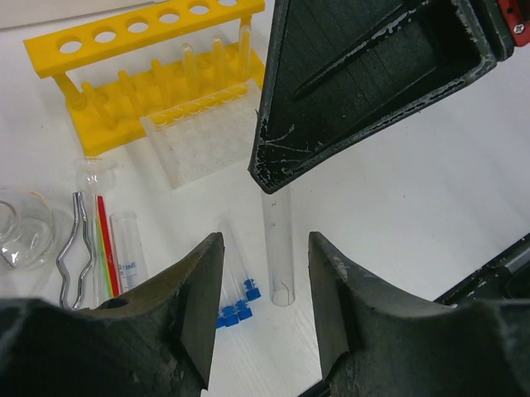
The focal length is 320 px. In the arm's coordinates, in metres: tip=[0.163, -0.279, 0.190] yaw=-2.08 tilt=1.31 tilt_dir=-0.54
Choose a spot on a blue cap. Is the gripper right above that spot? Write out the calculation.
Blue cap: pixel (252, 293)
Spot straight below the gripper: (244, 293)
Gap right in the picture: about 0.007 m
Gap up in the picture: about -0.001 m
Picture right, in the arm's axes = (cos(yaw), sin(yaw)) = (cos(-2.08), sin(-2.08)) = (-0.487, -0.873)
Picture up, in the arm's axes = (-sin(yaw), cos(yaw)) = (0.873, -0.487)
Move = gap right * picture right + gap up * picture up = 0.007 * (-0.487, -0.873) + (-0.001) * (0.873, -0.487) = (-0.004, -0.006) m
Goal = tip + move = (0.163, -0.279) + (-0.004, -0.006) = (0.159, -0.285) m
Distance to move = sqrt((-0.004)^2 + (-0.006)^2) = 0.007 m
Lined up (within 0.02 m)? 0.007 < 0.02, so yes
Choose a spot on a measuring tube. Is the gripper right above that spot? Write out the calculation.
Measuring tube: pixel (277, 204)
Spot straight below the gripper: (244, 293)
Gap right in the picture: about 0.032 m
Gap up in the picture: about 0.094 m
Picture right, in the arm's axes = (cos(yaw), sin(yaw)) = (cos(-2.08), sin(-2.08)) = (-0.487, -0.873)
Picture up, in the arm's axes = (-sin(yaw), cos(yaw)) = (0.873, -0.487)
Move = gap right * picture right + gap up * picture up = 0.032 * (-0.487, -0.873) + 0.094 * (0.873, -0.487) = (0.066, -0.074) m
Goal = tip + move = (0.163, -0.279) + (0.066, -0.074) = (0.229, -0.353) m
Distance to move = sqrt(0.066^2 + (-0.074)^2) = 0.099 m
Lined up (within 0.02 m)? 0.099 >= 0.02, so no
